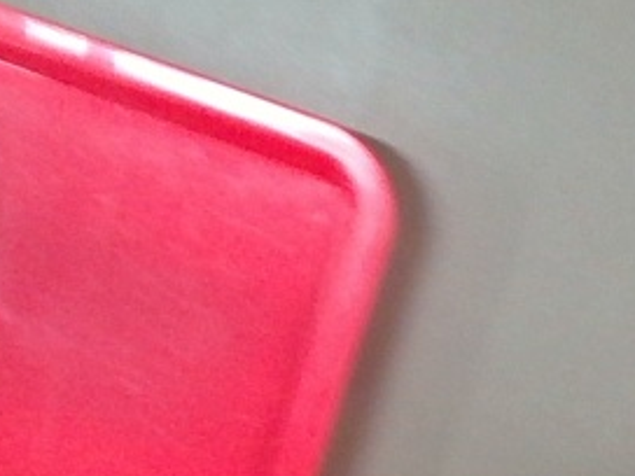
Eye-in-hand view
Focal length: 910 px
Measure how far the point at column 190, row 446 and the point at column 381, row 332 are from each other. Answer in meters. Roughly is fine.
Around 0.11 meters, point to point.

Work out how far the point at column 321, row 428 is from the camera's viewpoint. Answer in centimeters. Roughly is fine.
The point at column 321, row 428 sits about 38 centimeters away.

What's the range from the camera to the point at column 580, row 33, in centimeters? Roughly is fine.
37 centimeters from the camera.

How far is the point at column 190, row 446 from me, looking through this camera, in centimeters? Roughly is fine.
Looks like 43 centimeters.

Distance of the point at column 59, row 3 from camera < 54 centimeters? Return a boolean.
True

